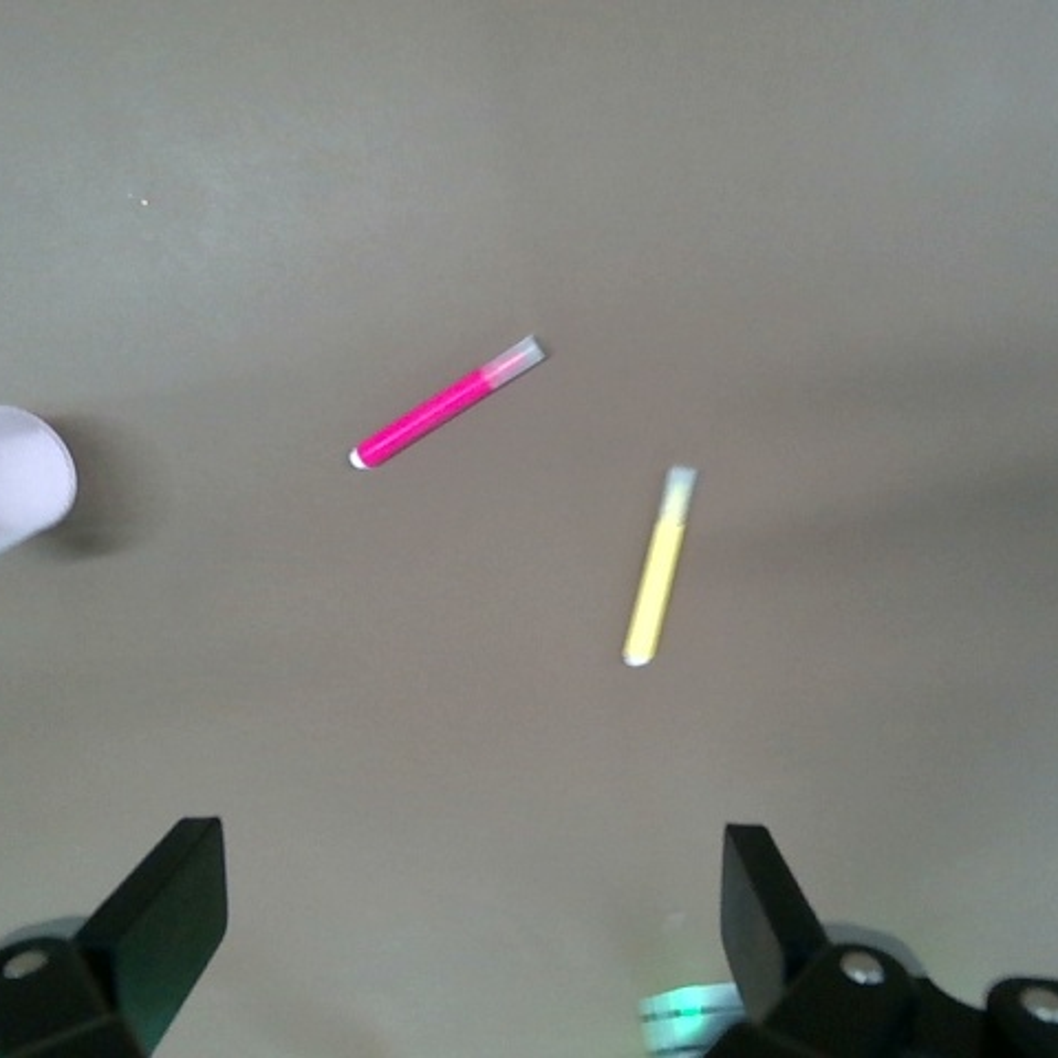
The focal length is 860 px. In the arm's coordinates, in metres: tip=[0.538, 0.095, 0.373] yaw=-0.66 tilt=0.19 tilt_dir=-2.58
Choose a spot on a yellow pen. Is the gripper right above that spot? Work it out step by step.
Yellow pen: pixel (657, 571)
Going straight down, the gripper lands at: (555, 450)
Offset right in the picture ≈ 0.064 m
Offset up in the picture ≈ -0.077 m
Picture right, in the arm's axes = (cos(yaw), sin(yaw)) = (cos(-0.66), sin(-0.66)) = (0.790, -0.613)
Picture up, in the arm's axes = (-sin(yaw), cos(yaw)) = (0.613, 0.790)
Move = offset right × picture right + offset up × picture up = 0.064 × (0.790, -0.613) + (-0.077) × (0.613, 0.790) = (0.003, -0.100) m
New position = tip + move = (0.538, 0.095) + (0.003, -0.100) = (0.541, -0.005) m
Distance to move = √(0.003² + (-0.100)²) = 0.100 m
Lined up (within 0.02 m)? 0.100 ≥ 0.02, so no
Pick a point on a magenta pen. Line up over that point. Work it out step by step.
Magenta pen: pixel (433, 413)
Going straight down, the gripper lands at: (555, 450)
Offset right in the picture ≈ -0.074 m
Offset up in the picture ≈ 0.024 m
Picture right, in the arm's axes = (cos(yaw), sin(yaw)) = (cos(-0.66), sin(-0.66)) = (0.790, -0.613)
Picture up, in the arm's axes = (-sin(yaw), cos(yaw)) = (0.613, 0.790)
Move = offset right × picture right + offset up × picture up = -0.074 × (0.790, -0.613) + 0.024 × (0.613, 0.790) = (-0.044, 0.064) m
New position = tip + move = (0.538, 0.095) + (-0.044, 0.064) = (0.494, 0.159) m
Distance to move = √((-0.044)² + 0.064²) = 0.078 m
Lined up before moving (within 0.02 m)? 0.078 ≥ 0.02, so no
